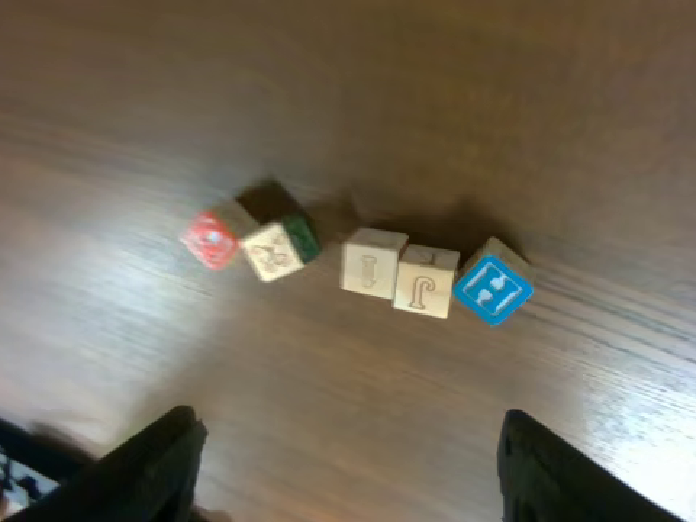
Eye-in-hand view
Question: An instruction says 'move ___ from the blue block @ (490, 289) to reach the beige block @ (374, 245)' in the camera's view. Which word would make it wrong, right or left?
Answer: Right

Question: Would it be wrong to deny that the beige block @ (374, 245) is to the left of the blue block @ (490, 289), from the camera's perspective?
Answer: Yes

